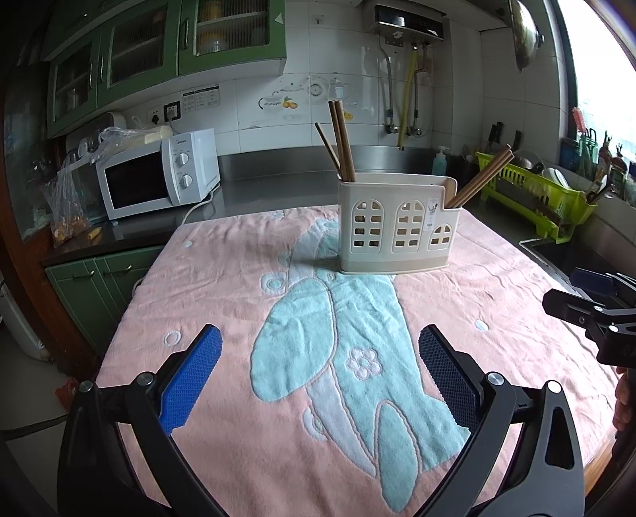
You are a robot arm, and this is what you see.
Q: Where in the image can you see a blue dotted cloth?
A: I can't tell, because I don't see any blue dotted cloth.
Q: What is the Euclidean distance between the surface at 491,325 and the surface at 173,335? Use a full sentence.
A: A string stretched from the surface at 491,325 to the surface at 173,335 would measure 0.423 m.
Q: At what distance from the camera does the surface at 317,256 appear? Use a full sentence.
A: The surface at 317,256 has a depth from the camera of 0.425 m.
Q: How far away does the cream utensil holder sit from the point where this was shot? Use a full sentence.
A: Measured from the camera, the cream utensil holder is 0.335 m away.
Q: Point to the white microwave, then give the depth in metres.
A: 159,175, 0.655 m
